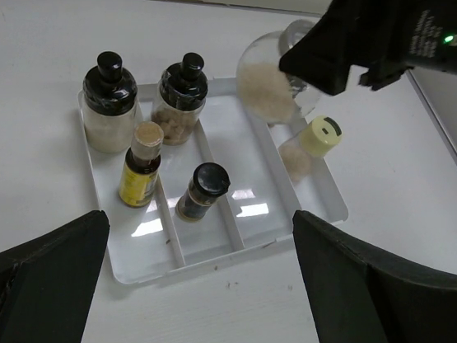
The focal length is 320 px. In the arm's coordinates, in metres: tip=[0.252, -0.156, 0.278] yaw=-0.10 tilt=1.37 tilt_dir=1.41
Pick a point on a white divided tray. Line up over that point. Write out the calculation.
White divided tray: pixel (152, 245)
Where the gripper would land: (141, 296)
Gap right in the picture ≈ 0.008 m
Gap up in the picture ≈ 0.061 m
Picture right, in the arm's axes = (cos(yaw), sin(yaw)) = (cos(-0.10), sin(-0.10)) = (0.995, -0.100)
Picture up, in the arm's axes = (-sin(yaw), cos(yaw)) = (0.100, 0.995)
Move = gap right * picture right + gap up * picture up = 0.008 * (0.995, -0.100) + 0.061 * (0.100, 0.995) = (0.014, 0.060) m
Target = tip + move = (0.252, -0.156) + (0.014, 0.060) = (0.266, -0.096) m
Length of the move = sqrt(0.014^2 + 0.060^2) = 0.062 m
Already lined up (within 0.02 m)? 0.062 >= 0.02, so no
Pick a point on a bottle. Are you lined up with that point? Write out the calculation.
Bottle: pixel (179, 101)
Where the gripper would land: (141, 296)
Gap right in the picture ≈ 0.015 m
Gap up in the picture ≈ 0.207 m
Picture right, in the arm's axes = (cos(yaw), sin(yaw)) = (cos(-0.10), sin(-0.10)) = (0.995, -0.100)
Picture up, in the arm's axes = (-sin(yaw), cos(yaw)) = (0.100, 0.995)
Move = gap right * picture right + gap up * picture up = 0.015 * (0.995, -0.100) + 0.207 * (0.100, 0.995) = (0.036, 0.204) m
Target = tip + move = (0.252, -0.156) + (0.036, 0.204) = (0.288, 0.048) m
Length of the move = sqrt(0.036^2 + 0.204^2) = 0.207 m
Lined up (within 0.02 m)? 0.207 >= 0.02, so no
